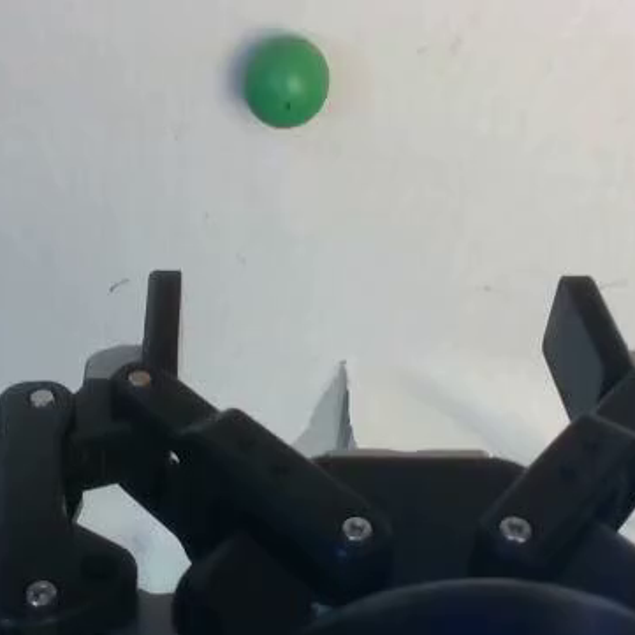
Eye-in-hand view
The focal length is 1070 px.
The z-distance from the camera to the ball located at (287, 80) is 516mm.
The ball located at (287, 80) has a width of 40mm.
